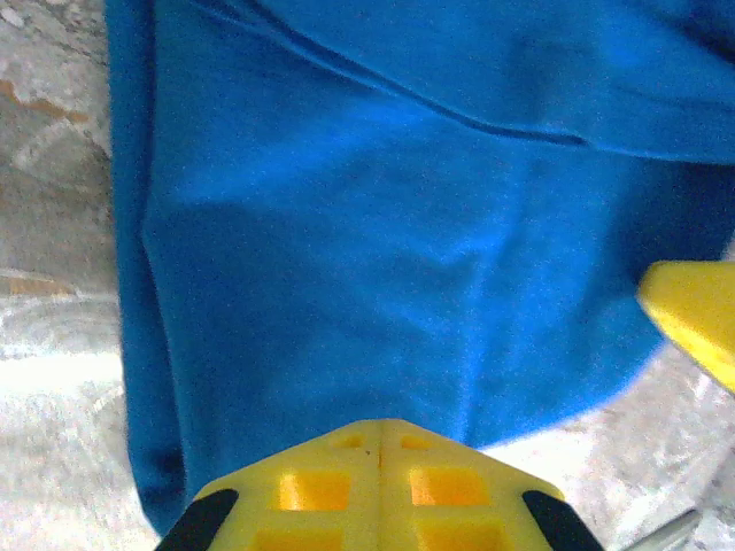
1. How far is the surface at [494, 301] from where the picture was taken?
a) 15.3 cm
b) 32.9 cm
a
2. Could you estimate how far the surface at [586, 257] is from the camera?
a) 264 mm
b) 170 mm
b
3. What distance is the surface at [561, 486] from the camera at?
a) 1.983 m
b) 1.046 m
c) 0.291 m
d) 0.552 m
c
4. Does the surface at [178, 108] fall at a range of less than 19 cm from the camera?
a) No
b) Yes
b
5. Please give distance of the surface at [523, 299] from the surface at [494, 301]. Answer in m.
0.014 m
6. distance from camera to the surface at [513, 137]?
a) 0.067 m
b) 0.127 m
b
